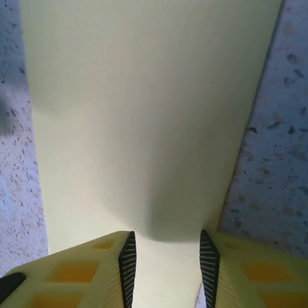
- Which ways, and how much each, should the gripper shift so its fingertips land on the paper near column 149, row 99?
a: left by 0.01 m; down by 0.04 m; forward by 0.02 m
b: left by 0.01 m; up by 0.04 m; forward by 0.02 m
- b
